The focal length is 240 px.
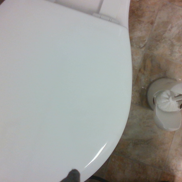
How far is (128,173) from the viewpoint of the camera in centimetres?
69.1

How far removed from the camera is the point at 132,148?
696 millimetres

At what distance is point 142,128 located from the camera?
700 mm

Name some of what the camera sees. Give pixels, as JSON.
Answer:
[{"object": "closed seat lid", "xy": [46, 91]}]

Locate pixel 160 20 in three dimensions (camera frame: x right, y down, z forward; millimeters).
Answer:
(207, -212, 718)

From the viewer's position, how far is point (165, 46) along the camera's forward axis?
71.5 centimetres

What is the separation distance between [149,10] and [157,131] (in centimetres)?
36.0

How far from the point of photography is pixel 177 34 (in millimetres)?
716

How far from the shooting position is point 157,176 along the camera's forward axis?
69.1cm

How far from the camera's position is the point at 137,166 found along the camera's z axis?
693 millimetres

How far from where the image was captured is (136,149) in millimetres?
696

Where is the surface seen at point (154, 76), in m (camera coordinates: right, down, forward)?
(0.187, -0.043, 0.710)

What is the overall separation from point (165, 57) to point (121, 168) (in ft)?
1.15

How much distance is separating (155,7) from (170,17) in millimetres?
56

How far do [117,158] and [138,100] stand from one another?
0.18m
